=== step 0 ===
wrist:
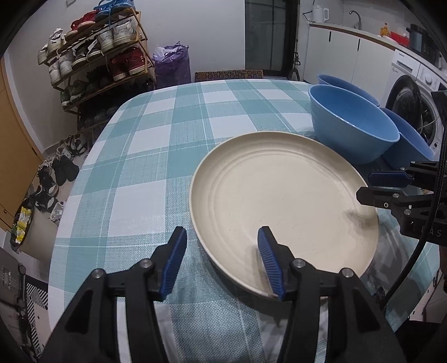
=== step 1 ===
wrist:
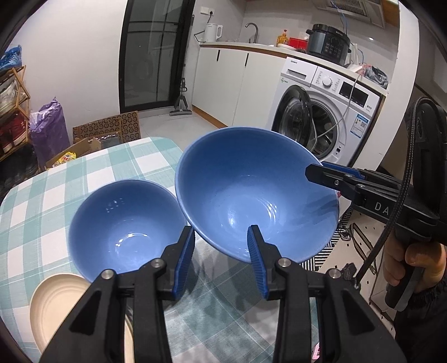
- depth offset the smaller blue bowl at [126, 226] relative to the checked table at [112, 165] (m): -0.14
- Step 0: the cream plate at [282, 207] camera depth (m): 0.17
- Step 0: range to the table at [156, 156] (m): 0.25
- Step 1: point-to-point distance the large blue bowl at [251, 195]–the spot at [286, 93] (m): 0.84
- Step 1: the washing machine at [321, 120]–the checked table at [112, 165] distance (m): 1.02
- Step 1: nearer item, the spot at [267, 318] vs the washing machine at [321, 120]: spot at [267, 318]
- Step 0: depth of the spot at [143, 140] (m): 0.28
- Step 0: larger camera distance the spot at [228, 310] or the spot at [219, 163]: spot at [219, 163]
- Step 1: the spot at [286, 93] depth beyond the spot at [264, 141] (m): 0.59
